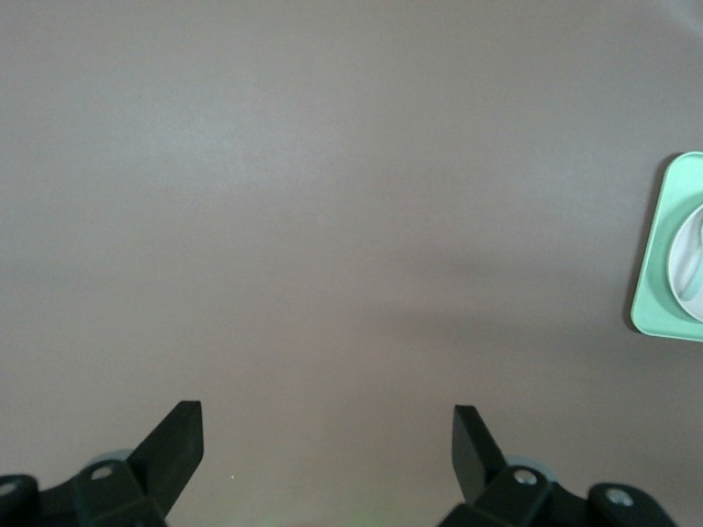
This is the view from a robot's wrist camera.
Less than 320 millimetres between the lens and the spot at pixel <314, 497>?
no
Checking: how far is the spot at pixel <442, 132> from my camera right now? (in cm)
roughly 58.8 centimetres
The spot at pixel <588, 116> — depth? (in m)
roughly 0.585 metres
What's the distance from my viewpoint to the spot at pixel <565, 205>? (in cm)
roughly 60.5 centimetres
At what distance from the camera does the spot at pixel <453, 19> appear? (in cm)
roughly 56.4 centimetres
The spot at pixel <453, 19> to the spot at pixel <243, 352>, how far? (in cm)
roughly 55.4 centimetres
